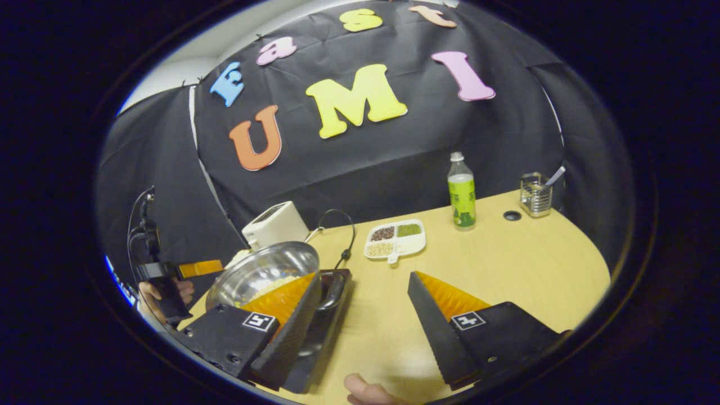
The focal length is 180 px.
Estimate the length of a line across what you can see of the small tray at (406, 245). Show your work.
Physical span ≈ 16.5 cm
Edge pixels: (364, 249), (425, 236)
Span in pixels = √((425 − 364)² + (249 − 236)²) = 62 px
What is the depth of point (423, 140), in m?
0.601
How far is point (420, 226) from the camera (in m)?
0.486
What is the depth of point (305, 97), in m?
0.622
